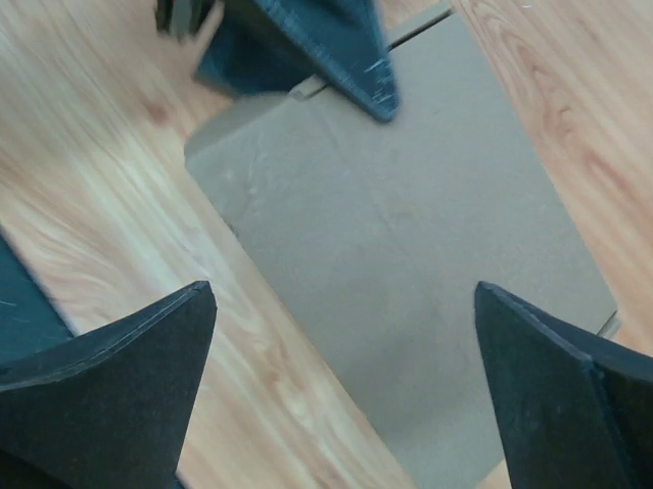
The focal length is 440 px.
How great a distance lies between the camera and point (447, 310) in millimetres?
179

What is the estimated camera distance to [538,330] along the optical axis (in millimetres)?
97

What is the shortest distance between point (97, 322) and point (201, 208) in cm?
9.1

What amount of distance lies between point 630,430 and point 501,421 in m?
0.061

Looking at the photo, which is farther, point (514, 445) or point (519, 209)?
point (519, 209)

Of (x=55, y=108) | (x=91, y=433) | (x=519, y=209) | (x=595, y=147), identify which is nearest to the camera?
(x=91, y=433)

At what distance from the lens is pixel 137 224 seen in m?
0.279

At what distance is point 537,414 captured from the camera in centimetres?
9.8

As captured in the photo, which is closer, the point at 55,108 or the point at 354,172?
the point at 354,172

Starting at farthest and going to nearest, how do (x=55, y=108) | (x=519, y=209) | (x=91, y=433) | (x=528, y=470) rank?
(x=55, y=108), (x=519, y=209), (x=528, y=470), (x=91, y=433)

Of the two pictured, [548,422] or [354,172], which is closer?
[548,422]

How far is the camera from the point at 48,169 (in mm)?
279

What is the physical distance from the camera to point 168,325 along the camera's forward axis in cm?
11.3

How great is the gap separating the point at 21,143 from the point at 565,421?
12.77 inches

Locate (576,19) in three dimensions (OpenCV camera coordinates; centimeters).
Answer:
(21.0, -18.9, 35.5)

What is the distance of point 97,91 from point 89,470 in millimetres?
278

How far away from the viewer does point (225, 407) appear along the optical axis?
0.263 meters

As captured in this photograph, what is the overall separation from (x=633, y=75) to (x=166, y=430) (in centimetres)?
42.4

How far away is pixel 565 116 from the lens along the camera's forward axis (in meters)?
0.335

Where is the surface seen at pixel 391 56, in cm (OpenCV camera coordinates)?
(2.7, -7.6, 17.6)

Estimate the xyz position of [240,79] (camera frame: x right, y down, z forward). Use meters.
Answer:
(-0.040, -0.078, 0.207)

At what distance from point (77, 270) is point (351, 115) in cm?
19.9

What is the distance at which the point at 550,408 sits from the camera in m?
0.091
